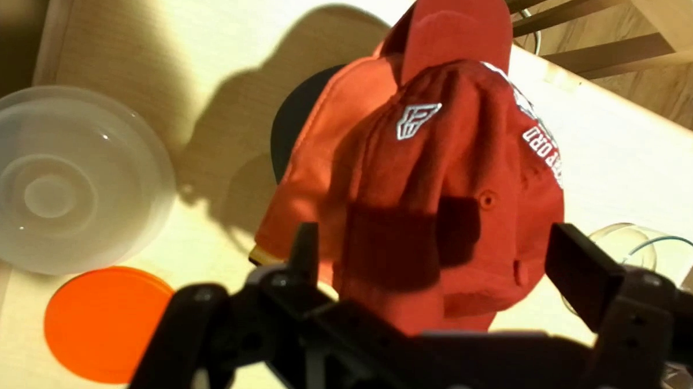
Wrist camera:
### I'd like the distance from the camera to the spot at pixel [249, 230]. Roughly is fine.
From where the picture was taken, the spot at pixel [249, 230] is about 52 cm away.

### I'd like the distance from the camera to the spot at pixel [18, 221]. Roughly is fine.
From where the picture was taken, the spot at pixel [18, 221] is about 42 cm away.

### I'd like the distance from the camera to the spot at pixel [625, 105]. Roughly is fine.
From where the picture was taken, the spot at pixel [625, 105] is about 55 cm away.

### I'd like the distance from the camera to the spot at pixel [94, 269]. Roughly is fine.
From where the picture was taken, the spot at pixel [94, 269] is about 49 cm away.

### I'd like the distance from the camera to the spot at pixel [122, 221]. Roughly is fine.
From where the picture was taken, the spot at pixel [122, 221] is about 45 cm away.

